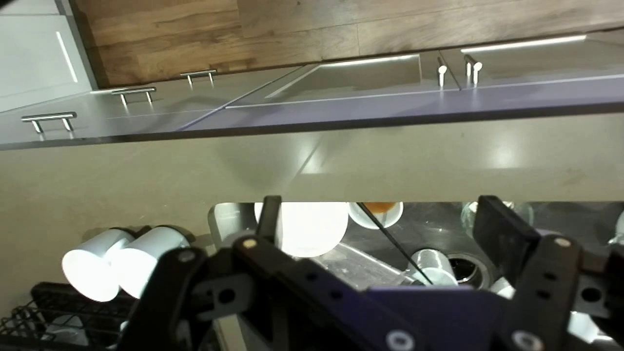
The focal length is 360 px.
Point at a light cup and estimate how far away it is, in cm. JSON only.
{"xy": [87, 271], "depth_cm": 50.0}
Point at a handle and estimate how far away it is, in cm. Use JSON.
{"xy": [64, 116], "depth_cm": 65.3}
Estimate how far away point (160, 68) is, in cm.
155.9
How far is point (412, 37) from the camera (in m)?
1.29
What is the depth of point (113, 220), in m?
0.56
